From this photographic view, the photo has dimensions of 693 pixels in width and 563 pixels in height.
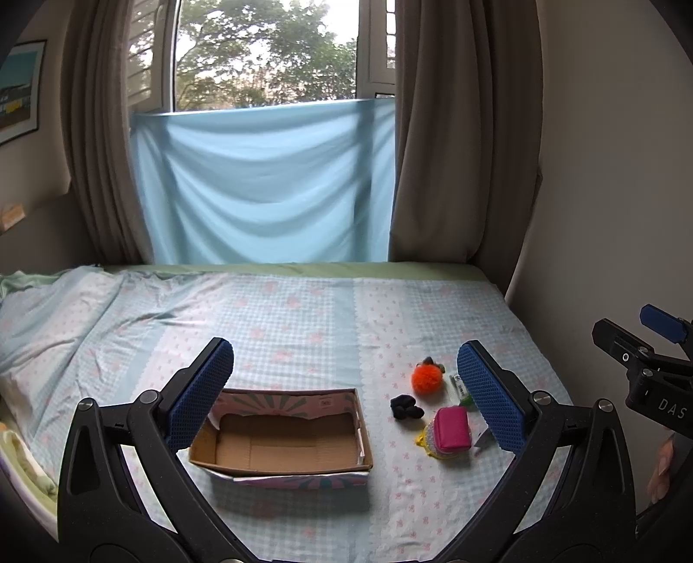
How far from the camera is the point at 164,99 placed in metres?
0.829

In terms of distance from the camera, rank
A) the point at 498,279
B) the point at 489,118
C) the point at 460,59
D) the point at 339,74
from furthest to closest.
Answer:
the point at 498,279 > the point at 339,74 > the point at 489,118 > the point at 460,59

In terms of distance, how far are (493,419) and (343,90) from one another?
1158mm

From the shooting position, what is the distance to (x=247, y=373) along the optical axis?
59.4cm

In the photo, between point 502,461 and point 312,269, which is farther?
point 312,269

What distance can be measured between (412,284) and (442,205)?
312mm

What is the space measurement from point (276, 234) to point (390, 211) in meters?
0.527

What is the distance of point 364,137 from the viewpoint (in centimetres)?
100.6

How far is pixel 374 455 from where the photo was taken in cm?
43.4

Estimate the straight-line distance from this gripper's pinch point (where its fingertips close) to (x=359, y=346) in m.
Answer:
0.587

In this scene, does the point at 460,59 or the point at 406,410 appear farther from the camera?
the point at 460,59

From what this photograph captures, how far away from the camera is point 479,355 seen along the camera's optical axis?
0.292 feet

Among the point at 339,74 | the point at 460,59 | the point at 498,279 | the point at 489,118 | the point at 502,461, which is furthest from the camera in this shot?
the point at 498,279

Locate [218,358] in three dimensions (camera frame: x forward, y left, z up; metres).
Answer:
(0.094, 0.052, -0.038)

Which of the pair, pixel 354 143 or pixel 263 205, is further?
pixel 263 205

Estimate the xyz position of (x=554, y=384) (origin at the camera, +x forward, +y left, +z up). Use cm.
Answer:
(50.3, -56.0, -32.1)

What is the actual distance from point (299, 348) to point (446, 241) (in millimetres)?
684

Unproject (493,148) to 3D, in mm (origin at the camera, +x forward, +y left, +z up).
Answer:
(809, -542, 433)

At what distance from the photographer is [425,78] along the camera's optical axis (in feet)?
2.234

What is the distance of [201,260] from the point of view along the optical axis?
1.250 metres

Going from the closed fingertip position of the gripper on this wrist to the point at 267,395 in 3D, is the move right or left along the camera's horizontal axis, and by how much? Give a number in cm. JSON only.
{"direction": "left", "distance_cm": 15.6}

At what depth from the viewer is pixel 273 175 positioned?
3.479 ft

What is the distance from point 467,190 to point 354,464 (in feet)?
2.949

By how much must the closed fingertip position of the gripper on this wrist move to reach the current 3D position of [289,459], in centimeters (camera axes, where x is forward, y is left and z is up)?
(28.3, 11.3, -34.8)

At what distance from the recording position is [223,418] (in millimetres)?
470

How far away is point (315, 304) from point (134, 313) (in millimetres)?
676

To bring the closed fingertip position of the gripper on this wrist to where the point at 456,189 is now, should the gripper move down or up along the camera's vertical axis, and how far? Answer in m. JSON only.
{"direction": "up", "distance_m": 0.307}
